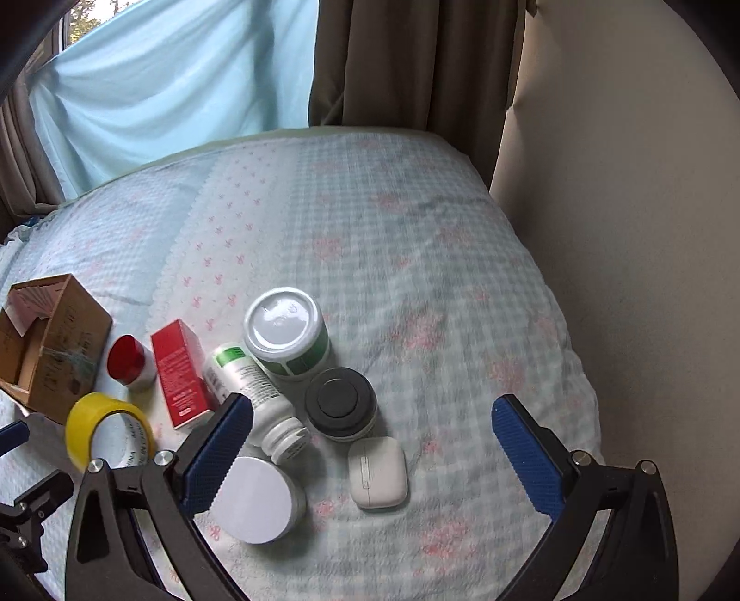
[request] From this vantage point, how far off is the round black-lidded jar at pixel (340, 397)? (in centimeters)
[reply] Measured from the camera, the round black-lidded jar at pixel (340, 397) is 19.8 centimeters away.
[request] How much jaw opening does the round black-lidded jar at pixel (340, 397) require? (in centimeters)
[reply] The physical width of the round black-lidded jar at pixel (340, 397) comes out to 5.2 centimeters.
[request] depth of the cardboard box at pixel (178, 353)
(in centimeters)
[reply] The camera sees the cardboard box at pixel (178, 353) at a depth of 21.6 centimeters.
